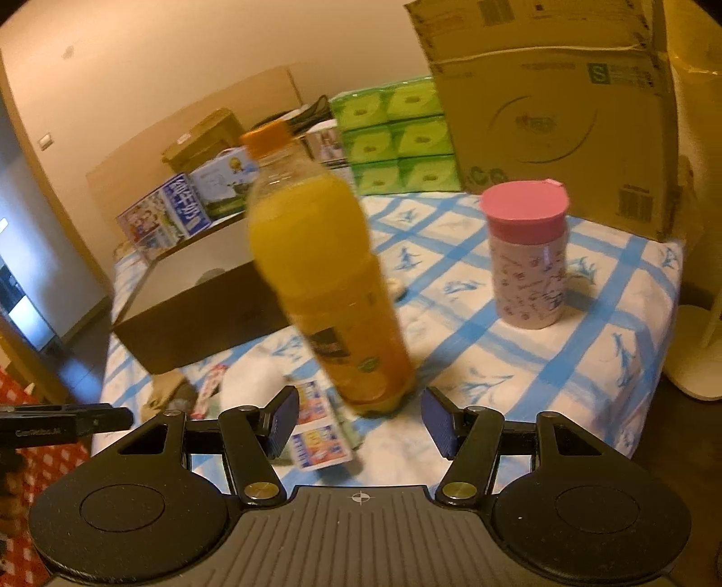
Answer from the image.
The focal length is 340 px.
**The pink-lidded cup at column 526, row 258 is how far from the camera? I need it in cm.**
28.4 cm

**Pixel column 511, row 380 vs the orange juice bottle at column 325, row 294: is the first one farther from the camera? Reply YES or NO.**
YES

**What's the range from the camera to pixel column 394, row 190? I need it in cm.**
72.3 cm

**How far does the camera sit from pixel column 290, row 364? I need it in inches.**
16.5 in

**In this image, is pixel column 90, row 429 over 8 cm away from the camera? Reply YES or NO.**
YES

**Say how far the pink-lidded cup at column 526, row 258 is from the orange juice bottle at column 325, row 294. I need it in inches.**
7.5 in

